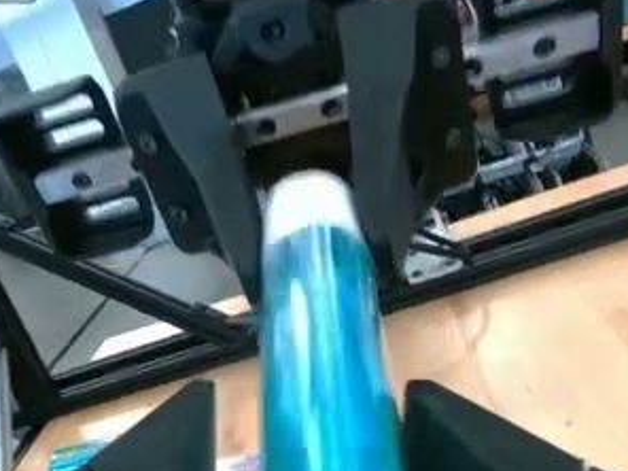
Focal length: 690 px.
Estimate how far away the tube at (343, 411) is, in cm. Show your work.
Physical size ≈ 2.0 cm
Edge pixels: (261, 416), (394, 408)
Size in the image = √((394 - 261)² + (416 - 408)²) = 133 px
Depth = focal length · physical size / size in the image = 690 · 2.0 / 133 = 10.4 cm
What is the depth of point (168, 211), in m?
0.21
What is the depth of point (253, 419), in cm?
54.2
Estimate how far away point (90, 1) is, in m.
4.91
